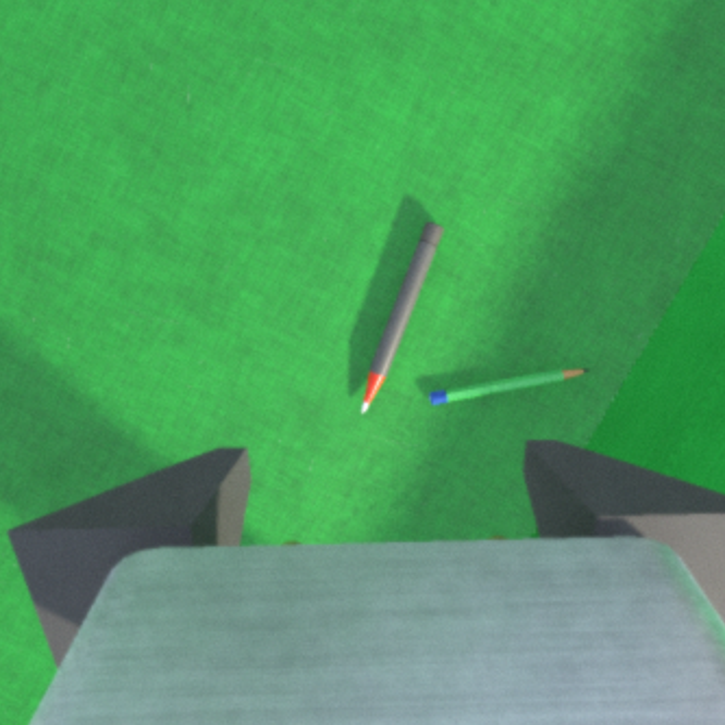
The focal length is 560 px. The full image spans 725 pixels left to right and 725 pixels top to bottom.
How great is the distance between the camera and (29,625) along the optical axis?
44.6 cm

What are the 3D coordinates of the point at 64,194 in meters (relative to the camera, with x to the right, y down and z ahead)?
(-0.208, -0.118, 0.387)

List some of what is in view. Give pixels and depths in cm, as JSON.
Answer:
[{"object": "pencil", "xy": [501, 386], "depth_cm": 40.3}, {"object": "marker", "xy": [403, 308], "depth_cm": 38.7}]

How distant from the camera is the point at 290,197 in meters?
0.387

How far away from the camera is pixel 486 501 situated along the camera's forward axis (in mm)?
428

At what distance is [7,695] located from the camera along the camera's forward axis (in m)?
0.457

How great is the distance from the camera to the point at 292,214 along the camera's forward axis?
1.277 feet

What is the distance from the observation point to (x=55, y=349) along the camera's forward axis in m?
0.407

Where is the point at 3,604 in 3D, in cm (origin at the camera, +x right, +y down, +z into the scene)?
(-27.4, 18.3, 44.3)

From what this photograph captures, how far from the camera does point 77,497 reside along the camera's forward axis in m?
0.427

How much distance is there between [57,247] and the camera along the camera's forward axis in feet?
1.291
